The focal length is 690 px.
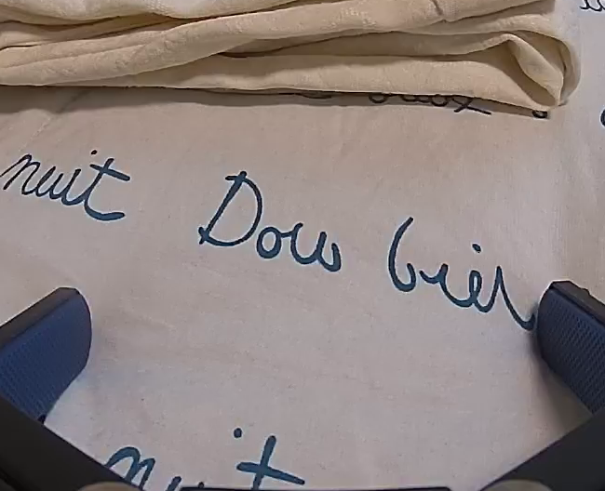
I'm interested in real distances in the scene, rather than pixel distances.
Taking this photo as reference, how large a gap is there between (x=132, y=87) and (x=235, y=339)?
0.099m

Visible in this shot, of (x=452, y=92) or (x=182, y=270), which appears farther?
(x=452, y=92)

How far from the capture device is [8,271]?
0.163 metres

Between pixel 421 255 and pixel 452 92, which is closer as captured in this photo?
pixel 421 255

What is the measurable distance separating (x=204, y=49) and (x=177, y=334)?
85 mm

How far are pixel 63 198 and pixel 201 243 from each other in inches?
1.68

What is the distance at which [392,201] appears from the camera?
17.1cm

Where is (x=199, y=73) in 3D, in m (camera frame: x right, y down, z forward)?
(-0.030, -0.050, 0.199)

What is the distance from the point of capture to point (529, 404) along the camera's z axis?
13.1 centimetres

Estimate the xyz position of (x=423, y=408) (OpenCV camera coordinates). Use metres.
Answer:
(0.023, 0.032, 0.133)

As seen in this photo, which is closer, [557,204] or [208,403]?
[208,403]

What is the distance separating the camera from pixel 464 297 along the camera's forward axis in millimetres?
150

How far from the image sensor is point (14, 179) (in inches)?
7.26

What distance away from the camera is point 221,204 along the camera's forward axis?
6.86 inches

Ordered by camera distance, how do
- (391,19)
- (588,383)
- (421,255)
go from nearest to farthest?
(588,383) < (421,255) < (391,19)

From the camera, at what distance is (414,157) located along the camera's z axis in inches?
7.13

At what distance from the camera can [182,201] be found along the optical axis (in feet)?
0.577

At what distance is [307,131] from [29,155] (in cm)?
8.1

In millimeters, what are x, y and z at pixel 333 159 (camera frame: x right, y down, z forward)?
(8, -22, 182)

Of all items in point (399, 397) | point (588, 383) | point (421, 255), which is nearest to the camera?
point (588, 383)

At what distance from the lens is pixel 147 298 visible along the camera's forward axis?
0.512 ft

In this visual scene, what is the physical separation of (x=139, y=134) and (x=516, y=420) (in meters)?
0.127
